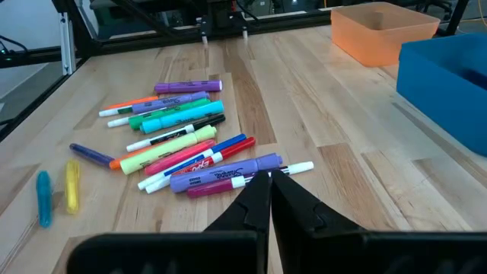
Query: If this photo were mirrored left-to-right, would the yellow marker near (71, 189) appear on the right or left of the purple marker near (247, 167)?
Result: right
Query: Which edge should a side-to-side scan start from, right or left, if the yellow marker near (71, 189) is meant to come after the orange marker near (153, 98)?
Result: right
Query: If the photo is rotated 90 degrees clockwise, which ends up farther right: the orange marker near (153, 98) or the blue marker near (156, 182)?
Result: the orange marker
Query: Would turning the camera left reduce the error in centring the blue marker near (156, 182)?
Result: yes
